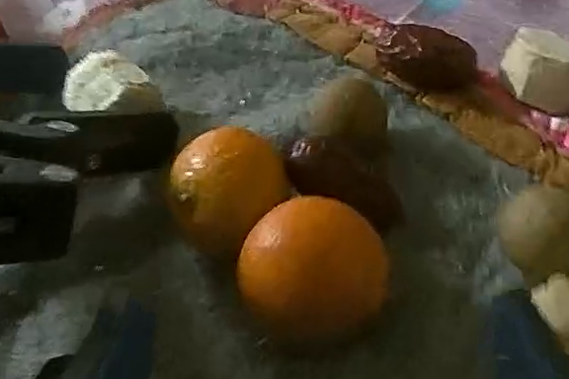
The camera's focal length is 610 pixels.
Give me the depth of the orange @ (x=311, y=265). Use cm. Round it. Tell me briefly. From the viewpoint of this photo, the orange @ (x=311, y=265) is 13 cm away.
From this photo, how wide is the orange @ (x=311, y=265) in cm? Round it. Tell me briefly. The width across the orange @ (x=311, y=265) works out to 3 cm.
